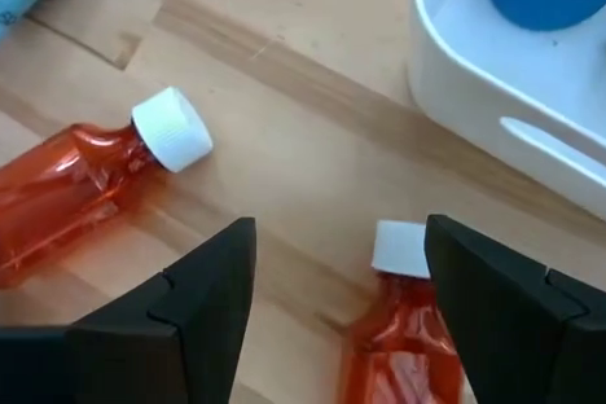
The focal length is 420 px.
Prompt: If this photo were rotated 90 degrees clockwise, would the white cap located at (170, 124) end up above or below the red bottle located at (14, 220)?
[A] below [B] above
Response: A

Prompt: If the red bottle located at (14, 220) were pushed straight toward the white cap located at (170, 124), which way would it move from the camera's view, left or right?
[A] right [B] left
Response: A

